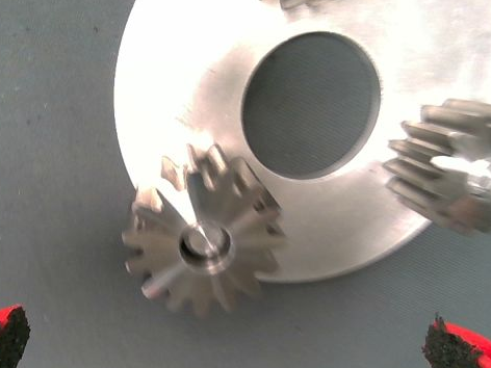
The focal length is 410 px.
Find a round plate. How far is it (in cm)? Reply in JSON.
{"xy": [199, 34], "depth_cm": 13.4}
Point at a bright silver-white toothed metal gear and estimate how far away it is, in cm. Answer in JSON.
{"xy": [453, 167], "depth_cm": 13.0}
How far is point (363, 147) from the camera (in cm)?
15.5
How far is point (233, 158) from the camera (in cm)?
13.9
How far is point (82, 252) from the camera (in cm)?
17.1
